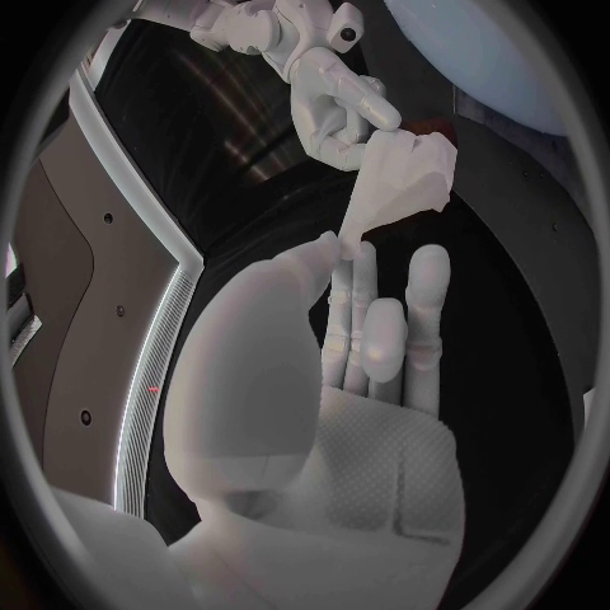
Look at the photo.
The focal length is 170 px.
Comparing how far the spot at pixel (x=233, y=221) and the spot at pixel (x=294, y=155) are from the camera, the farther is the spot at pixel (x=233, y=221).
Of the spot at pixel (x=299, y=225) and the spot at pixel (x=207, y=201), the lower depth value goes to the spot at pixel (x=299, y=225).
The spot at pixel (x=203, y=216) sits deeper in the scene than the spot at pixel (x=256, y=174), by 17 cm.
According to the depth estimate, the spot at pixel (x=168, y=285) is 109 cm from the camera.
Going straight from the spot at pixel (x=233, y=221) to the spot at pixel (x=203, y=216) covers 25 cm.
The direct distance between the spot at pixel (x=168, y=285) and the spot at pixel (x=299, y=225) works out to 108 cm.
